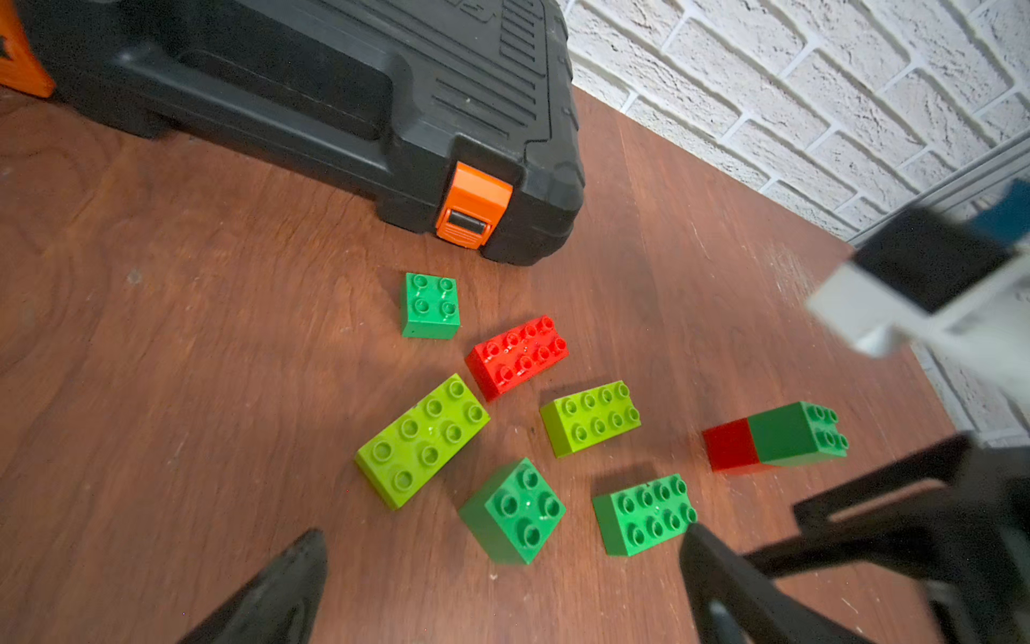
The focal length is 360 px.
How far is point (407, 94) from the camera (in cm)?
19.7
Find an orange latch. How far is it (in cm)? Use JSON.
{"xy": [477, 199], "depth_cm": 22.1}
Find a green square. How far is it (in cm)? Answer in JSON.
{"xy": [431, 316], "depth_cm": 21.5}
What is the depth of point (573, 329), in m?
0.286
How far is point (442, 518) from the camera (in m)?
0.190
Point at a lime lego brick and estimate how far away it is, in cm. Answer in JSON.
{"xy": [413, 448], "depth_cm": 17.9}
